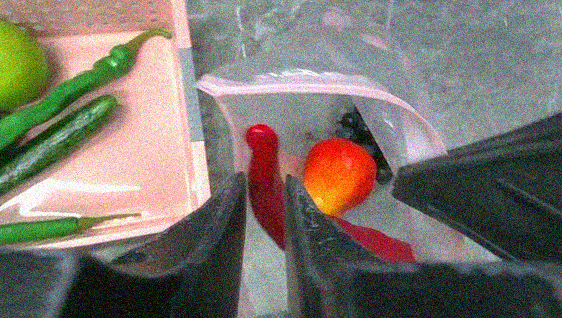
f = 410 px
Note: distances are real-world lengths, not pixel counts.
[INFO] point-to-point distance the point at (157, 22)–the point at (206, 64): 6 centimeters
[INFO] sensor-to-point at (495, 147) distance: 14 centimeters
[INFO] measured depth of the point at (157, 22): 40 centimeters
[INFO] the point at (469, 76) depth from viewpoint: 48 centimeters
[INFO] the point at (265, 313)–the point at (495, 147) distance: 32 centimeters
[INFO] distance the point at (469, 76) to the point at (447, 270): 51 centimeters
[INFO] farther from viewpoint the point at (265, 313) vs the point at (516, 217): The point at (265, 313)
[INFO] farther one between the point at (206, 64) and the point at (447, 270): The point at (206, 64)
